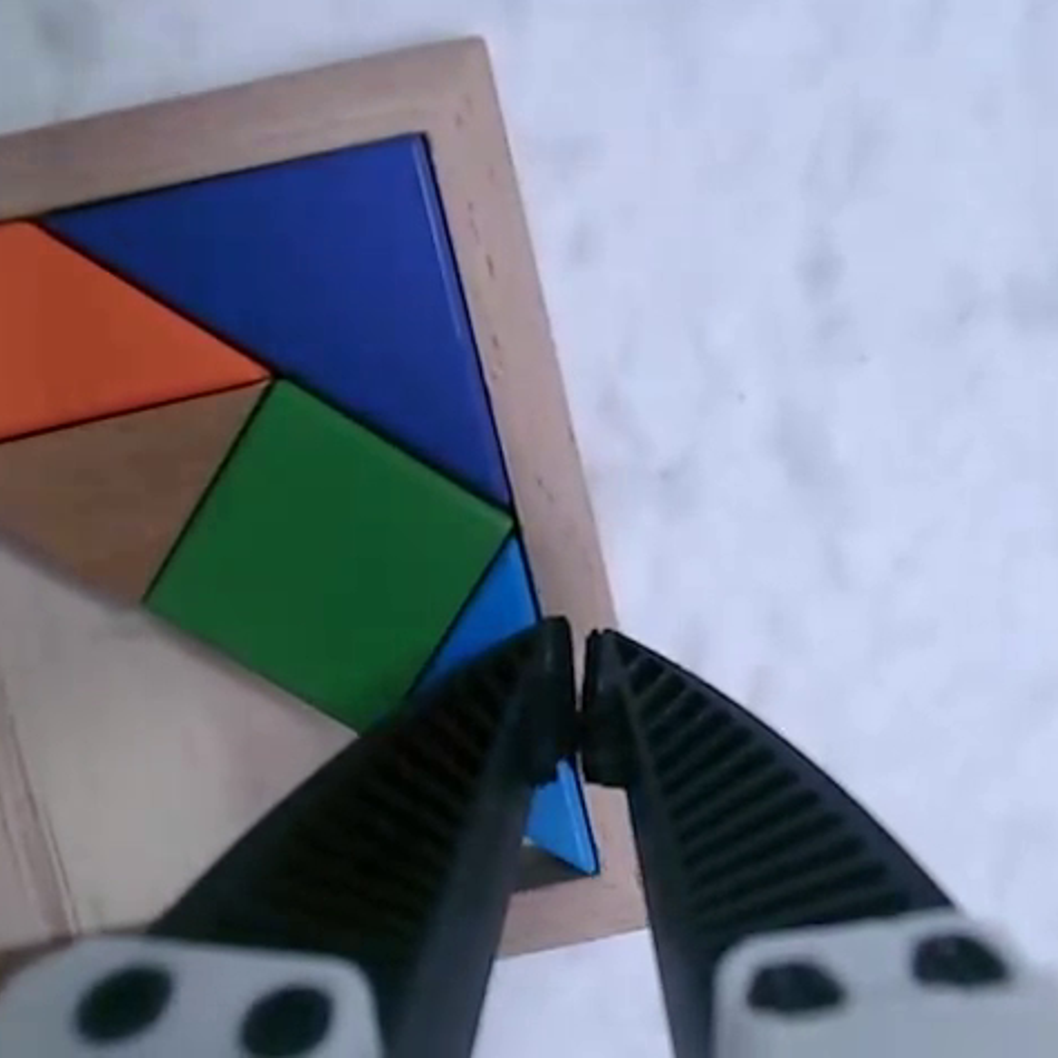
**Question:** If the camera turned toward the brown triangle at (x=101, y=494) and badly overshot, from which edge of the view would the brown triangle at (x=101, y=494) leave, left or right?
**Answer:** right

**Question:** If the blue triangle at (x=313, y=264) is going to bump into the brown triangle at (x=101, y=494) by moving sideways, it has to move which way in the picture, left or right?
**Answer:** left

